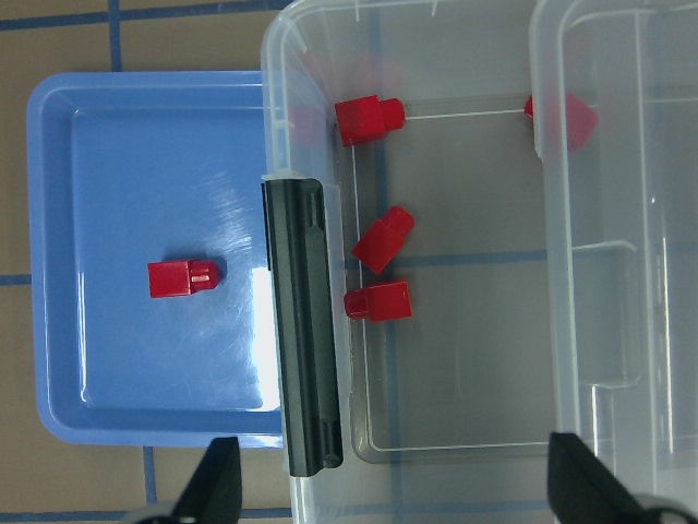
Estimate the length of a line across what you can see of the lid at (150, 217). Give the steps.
Real size: about 33.1 cm
Edge pixels: (145, 73), (160, 444)
Size in pixels = sqrt((160 - 145)^2 + (444 - 73)^2) = 371 px
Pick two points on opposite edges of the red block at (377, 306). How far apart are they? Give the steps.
Real size: about 3.0 cm
Edge pixels: (374, 285), (380, 320)
Size in pixels = sqrt((380 - 374)^2 + (320 - 285)^2) = 36 px
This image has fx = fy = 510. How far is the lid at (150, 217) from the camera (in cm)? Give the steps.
Depth = focal length * real size / size in pixels = 510 * 33.1 / 371 = 45.5 cm
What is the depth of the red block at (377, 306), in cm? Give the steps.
Depth = focal length * real size / size in pixels = 510 * 3.0 / 36 = 42.5 cm
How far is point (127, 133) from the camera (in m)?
0.466
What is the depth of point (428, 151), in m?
0.458
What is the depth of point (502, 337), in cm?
46.6
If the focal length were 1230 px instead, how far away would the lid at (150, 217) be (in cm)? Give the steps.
Depth = focal length * real size / size in pixels = 1230 * 33.1 / 371 = 109.7 cm
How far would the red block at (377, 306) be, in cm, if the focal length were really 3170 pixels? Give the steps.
Depth = focal length * real size / size in pixels = 3170 * 3.0 / 36 = 264.2 cm
